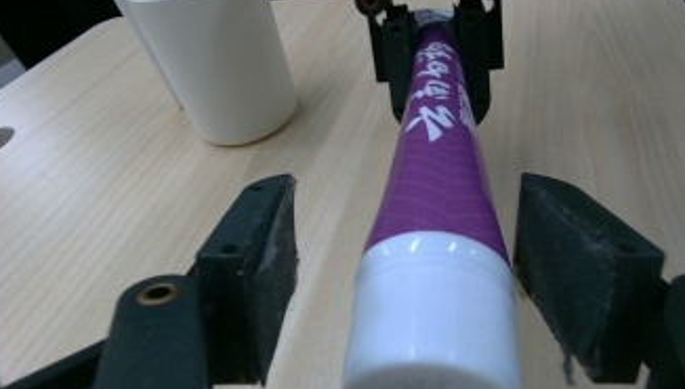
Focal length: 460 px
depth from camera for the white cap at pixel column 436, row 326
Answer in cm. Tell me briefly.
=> 6.6 centimetres, roughly.
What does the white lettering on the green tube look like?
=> The tube with the white lettering is purple, not green.
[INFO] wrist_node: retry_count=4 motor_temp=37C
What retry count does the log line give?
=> 4 retries
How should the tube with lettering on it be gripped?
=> Gently, without squeezing it hard
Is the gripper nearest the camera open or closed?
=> It's open
